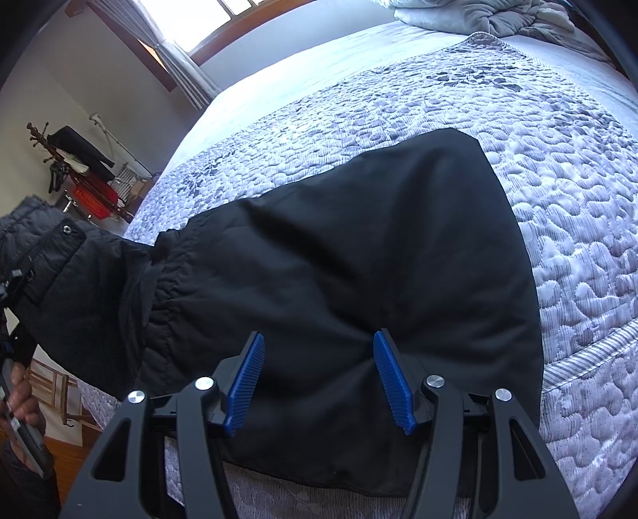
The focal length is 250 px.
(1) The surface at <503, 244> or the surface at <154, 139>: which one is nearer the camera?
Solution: the surface at <503, 244>
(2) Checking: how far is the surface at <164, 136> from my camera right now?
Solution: 1.762 m
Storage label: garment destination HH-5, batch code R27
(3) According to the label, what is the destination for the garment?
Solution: The garment's destination is HH-5.
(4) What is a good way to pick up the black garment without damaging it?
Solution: Pinch the fabric gently and lift slowly
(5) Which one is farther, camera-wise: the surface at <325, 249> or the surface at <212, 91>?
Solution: the surface at <212, 91>
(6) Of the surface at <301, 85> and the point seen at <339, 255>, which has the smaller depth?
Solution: the point seen at <339, 255>
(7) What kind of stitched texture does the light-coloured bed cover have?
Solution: A quilted, puckered texture
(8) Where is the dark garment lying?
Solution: It is lying on a bed with a light quilted cover.
